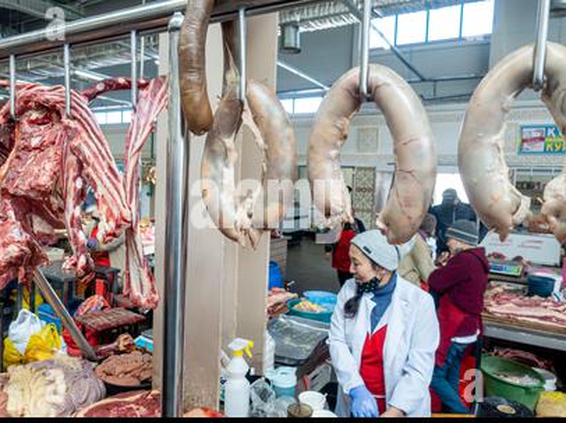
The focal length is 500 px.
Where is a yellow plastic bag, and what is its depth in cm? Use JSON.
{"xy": [34, 347], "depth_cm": 224.6}
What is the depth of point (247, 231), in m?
1.00
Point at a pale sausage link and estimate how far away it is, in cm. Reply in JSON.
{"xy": [403, 148], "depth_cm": 84.2}
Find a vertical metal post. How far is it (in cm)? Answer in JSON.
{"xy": [176, 238], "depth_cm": 106.1}
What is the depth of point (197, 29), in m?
0.91
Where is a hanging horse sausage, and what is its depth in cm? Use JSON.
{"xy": [226, 156], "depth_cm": 103.2}
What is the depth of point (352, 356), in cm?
212.1
